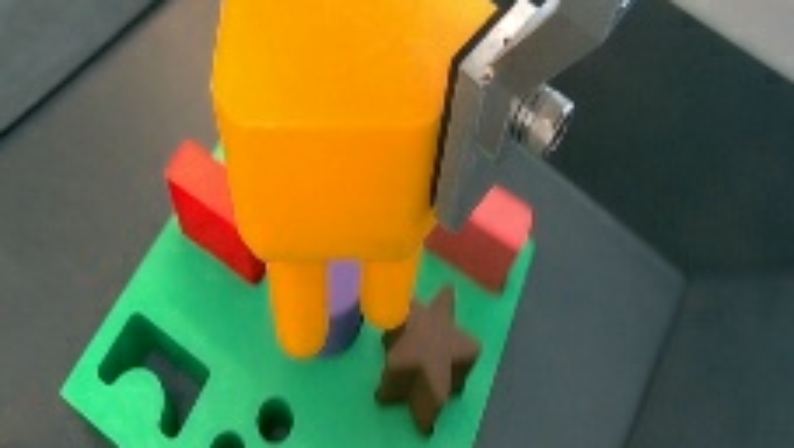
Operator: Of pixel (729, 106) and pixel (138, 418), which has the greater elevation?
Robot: pixel (729, 106)
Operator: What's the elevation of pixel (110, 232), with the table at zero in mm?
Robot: about 0 millimeters
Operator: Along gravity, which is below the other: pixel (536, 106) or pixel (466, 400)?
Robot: pixel (466, 400)
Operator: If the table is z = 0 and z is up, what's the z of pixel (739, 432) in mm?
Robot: about 56 millimeters
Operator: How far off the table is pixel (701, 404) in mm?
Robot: about 37 millimeters
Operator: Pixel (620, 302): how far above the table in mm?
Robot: about 0 millimeters
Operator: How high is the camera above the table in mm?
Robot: about 383 millimeters
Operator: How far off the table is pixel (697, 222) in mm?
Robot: about 42 millimeters
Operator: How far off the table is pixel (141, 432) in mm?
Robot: about 50 millimeters
